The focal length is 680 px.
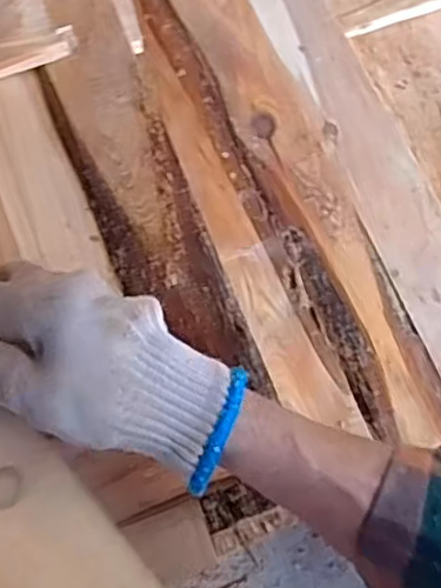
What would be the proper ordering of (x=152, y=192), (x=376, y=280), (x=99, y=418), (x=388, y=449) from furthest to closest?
(x=376, y=280) → (x=152, y=192) → (x=388, y=449) → (x=99, y=418)

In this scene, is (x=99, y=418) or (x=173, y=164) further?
(x=173, y=164)

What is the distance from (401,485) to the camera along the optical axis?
0.319 metres

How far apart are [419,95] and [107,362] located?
504mm

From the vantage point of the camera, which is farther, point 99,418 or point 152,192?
point 152,192

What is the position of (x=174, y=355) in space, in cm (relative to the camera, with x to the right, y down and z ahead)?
(-2.1, 2.6, 31.1)

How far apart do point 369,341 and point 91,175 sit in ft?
0.873

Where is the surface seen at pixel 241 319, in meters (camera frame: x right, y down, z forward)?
(0.014, 0.015, 0.465)

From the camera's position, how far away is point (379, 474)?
12.66 inches

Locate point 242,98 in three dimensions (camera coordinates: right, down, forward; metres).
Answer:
(0.021, -0.184, 0.624)

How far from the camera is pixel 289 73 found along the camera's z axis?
62.9 centimetres

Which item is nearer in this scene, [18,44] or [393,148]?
[18,44]

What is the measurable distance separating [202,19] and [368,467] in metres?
0.477

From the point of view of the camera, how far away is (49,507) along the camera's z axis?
0.325 meters

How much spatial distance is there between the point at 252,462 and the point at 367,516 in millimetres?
56

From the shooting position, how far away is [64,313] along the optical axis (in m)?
0.295

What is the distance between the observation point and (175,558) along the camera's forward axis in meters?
0.433

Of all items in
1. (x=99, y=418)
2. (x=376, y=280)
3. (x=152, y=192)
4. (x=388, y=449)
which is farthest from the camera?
(x=376, y=280)

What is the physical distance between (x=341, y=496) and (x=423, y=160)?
425 mm

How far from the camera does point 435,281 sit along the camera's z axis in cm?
59.0

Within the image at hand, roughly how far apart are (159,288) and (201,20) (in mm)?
316

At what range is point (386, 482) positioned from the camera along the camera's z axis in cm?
32.0

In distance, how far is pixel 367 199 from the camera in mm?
603
